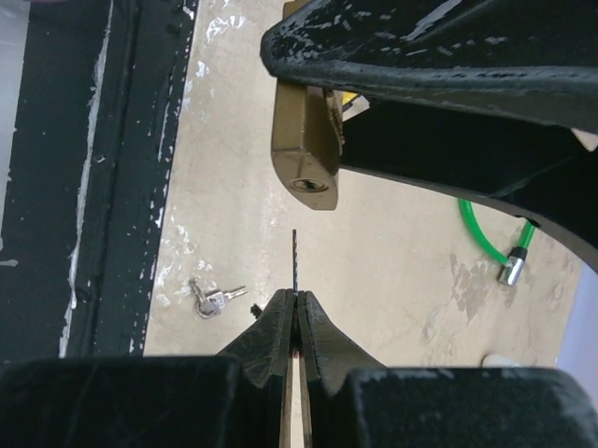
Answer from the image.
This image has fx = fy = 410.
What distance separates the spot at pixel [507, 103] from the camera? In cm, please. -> 8.2
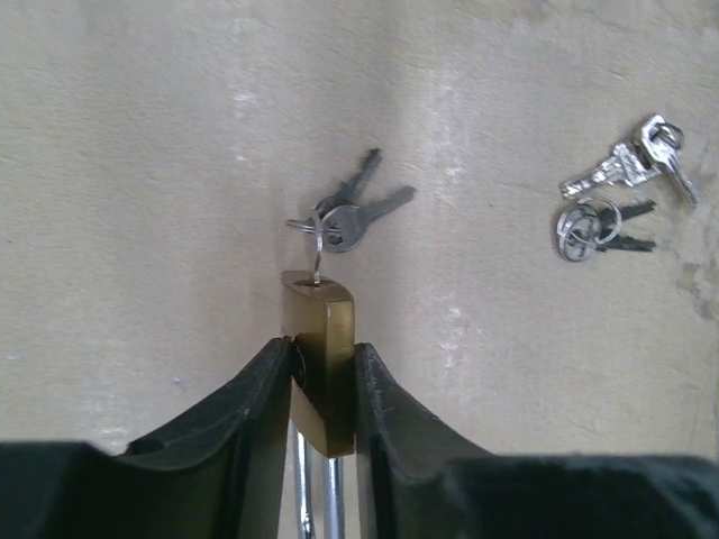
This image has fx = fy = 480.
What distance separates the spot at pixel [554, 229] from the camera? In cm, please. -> 19.4
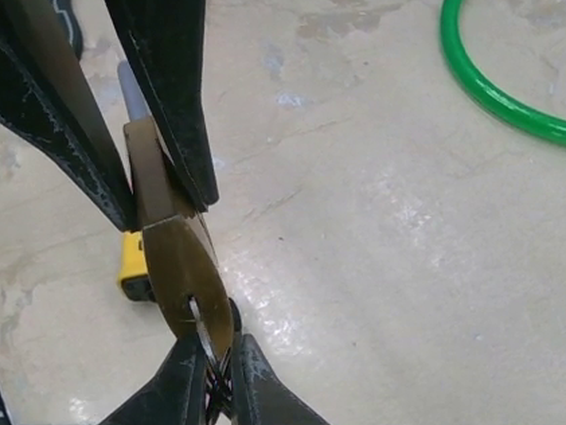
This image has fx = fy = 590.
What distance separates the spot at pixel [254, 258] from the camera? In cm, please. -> 34.3
